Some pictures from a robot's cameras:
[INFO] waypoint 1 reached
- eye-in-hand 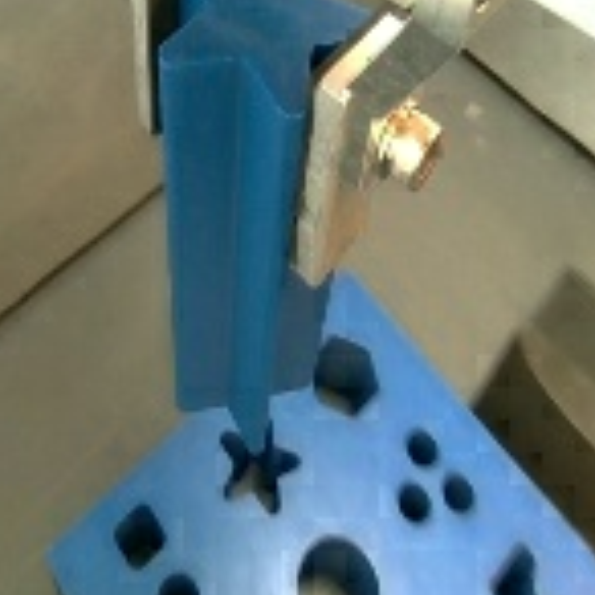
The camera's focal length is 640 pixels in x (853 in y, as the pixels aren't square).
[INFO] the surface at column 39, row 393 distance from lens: 41.0 cm
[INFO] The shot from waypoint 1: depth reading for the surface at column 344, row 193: 11.6 cm
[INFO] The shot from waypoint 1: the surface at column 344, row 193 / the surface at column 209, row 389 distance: 7.8 cm
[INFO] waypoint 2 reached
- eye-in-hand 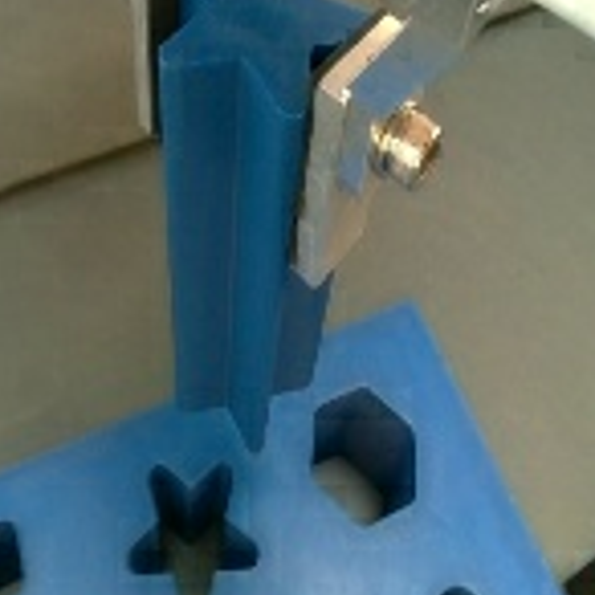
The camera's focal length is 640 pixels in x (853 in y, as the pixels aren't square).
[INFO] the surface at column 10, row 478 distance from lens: 22.5 cm
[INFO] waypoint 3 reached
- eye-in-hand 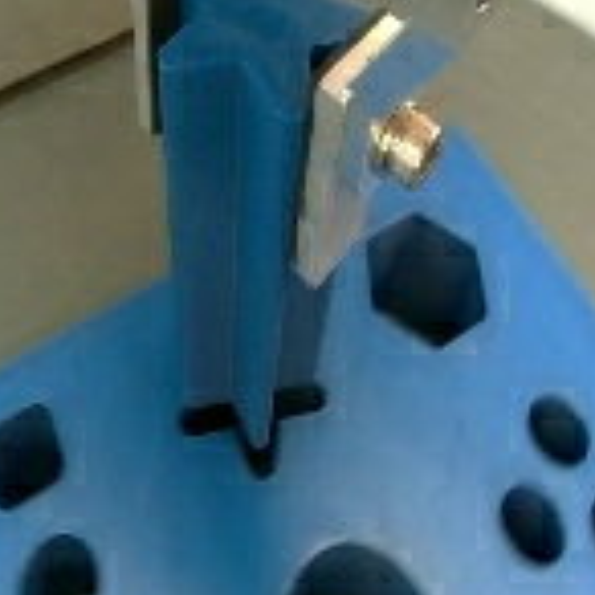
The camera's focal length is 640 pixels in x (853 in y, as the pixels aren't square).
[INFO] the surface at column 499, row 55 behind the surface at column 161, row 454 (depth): 17.5 cm
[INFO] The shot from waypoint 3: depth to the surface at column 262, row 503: 18.9 cm
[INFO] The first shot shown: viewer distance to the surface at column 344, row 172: 11.3 cm
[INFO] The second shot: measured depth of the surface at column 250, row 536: 23.2 cm
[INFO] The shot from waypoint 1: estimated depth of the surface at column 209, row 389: 17.9 cm
